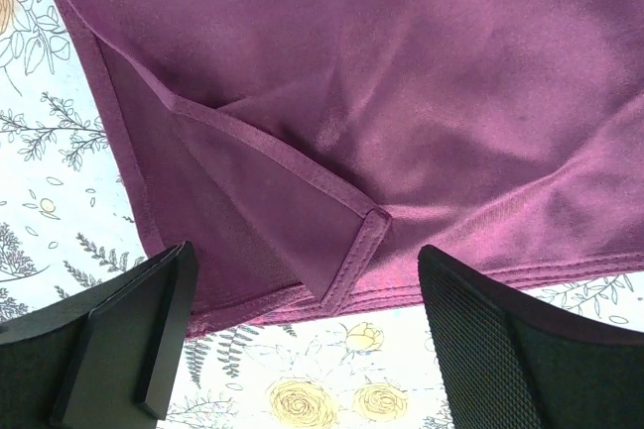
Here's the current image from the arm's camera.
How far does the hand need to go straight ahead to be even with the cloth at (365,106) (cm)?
4 centimeters
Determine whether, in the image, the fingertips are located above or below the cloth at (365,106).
below
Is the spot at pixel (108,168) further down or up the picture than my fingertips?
up
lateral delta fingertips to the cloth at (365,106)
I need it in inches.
1 inch right
